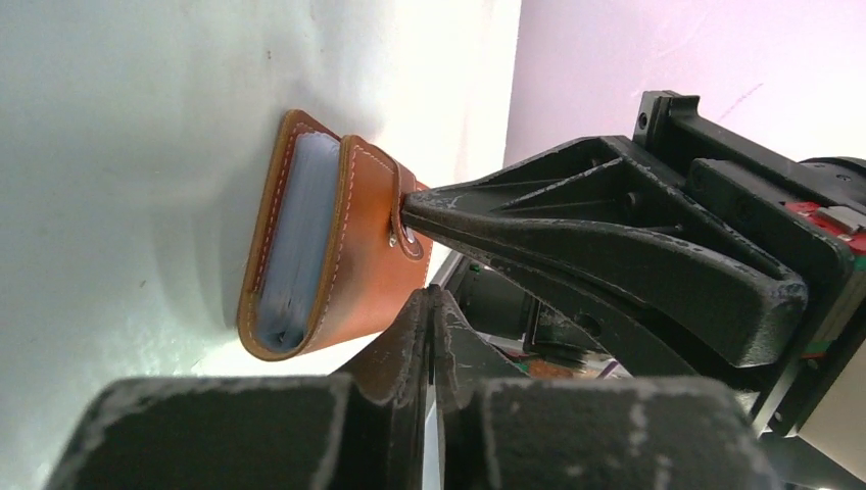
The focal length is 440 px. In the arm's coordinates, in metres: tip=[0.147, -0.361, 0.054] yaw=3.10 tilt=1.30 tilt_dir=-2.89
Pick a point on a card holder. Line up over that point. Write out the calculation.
Card holder: pixel (368, 262)
Going straight down, the gripper lands at: (430, 299)
Offset right in the image ≈ 0.002 m
Offset up in the image ≈ 0.009 m
Image right, in the arm's axes = (cos(yaw), sin(yaw)) = (cos(3.10), sin(3.10)) = (-0.999, 0.042)
Image up, in the arm's axes = (-sin(yaw), cos(yaw)) = (-0.042, -0.999)
Move = offset right × image right + offset up × image up = 0.002 × (-0.999, 0.042) + 0.009 × (-0.042, -0.999) = (-0.002, -0.009) m
Goal = tip + move = (0.147, -0.361) + (-0.002, -0.009) = (0.145, -0.370) m
Distance to move = √((-0.002)² + (-0.009)²) = 0.009 m
Already lined up (within 0.02 m)? 0.009 < 0.02, so yes
